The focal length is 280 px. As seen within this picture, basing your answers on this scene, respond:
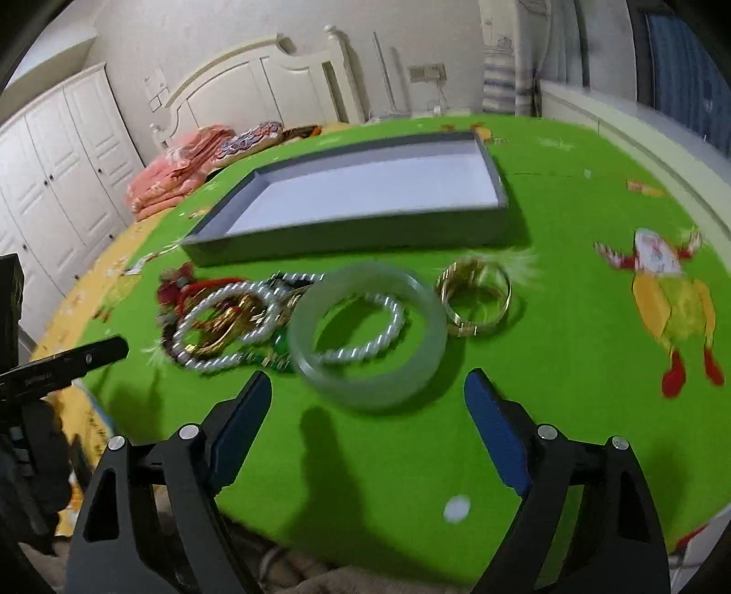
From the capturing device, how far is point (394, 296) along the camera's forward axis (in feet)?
0.52

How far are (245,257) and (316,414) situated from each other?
0.16 metres

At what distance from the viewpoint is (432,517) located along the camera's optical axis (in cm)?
8.4

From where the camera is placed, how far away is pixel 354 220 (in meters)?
0.18

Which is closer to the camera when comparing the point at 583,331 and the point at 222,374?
the point at 583,331

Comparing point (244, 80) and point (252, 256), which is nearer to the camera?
point (252, 256)

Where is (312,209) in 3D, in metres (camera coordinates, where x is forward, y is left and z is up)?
(0.259, 0.053, 0.089)

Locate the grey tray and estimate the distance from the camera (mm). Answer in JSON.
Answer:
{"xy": [347, 238], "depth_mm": 191}

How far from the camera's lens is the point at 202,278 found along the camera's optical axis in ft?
0.79

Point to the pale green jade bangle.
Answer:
(368, 334)

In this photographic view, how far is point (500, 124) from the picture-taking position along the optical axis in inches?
13.94

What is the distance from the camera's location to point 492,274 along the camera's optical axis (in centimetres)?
14.9

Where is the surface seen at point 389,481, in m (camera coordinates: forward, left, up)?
(0.099, -0.009, -0.074)

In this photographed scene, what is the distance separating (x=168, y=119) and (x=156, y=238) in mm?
1819

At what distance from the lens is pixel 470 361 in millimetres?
126

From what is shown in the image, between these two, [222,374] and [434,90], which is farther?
[434,90]

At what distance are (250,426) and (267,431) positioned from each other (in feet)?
0.16

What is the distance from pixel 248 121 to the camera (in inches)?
50.85

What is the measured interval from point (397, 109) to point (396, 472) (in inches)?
57.61
